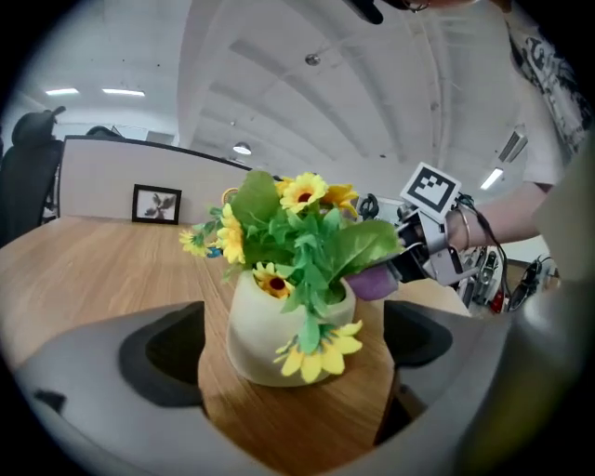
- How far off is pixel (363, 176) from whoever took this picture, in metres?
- ~4.901 metres
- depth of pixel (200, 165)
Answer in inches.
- ~15.2 inches
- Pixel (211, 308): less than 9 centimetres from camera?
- no
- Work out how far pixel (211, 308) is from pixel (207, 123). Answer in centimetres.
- ~591.0 centimetres
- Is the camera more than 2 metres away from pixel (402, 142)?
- yes
